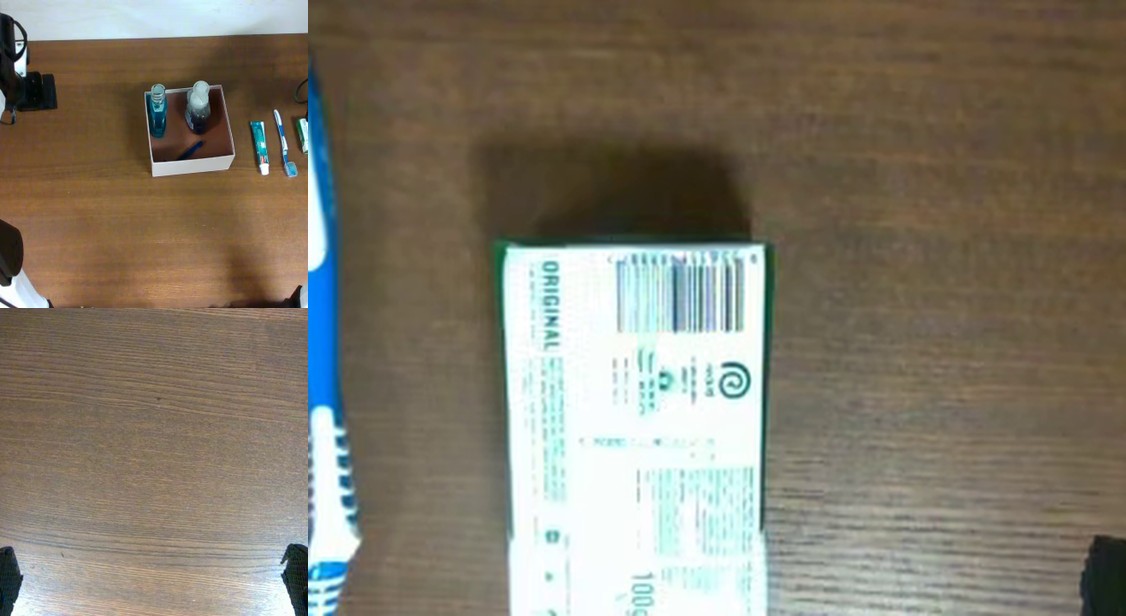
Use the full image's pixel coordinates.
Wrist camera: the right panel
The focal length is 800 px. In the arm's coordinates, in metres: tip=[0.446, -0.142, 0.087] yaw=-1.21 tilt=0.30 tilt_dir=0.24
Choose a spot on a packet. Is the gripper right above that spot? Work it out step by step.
Packet: at (632, 442)
Spot straight below the gripper: (649, 423)
Error right in the image ≈ -0.004 m
Error up in the image ≈ -0.004 m
Image right, in the arm's axes = (cos(yaw), sin(yaw)) = (cos(-1.21), sin(-1.21)) = (0.353, -0.936)
Image up, in the arm's axes = (-sin(yaw), cos(yaw)) = (0.936, 0.353)
Move = error right × image right + error up × image up = -0.004 × (0.353, -0.936) + (-0.004) × (0.936, 0.353) = (-0.005, 0.002) m
Goal = tip + move = (0.446, -0.142) + (-0.005, 0.002) = (0.441, -0.140) m
Distance to move = √((-0.005)² + 0.002²) = 0.005 m
Lined up (within 0.02 m)? 0.005 < 0.02, so yes
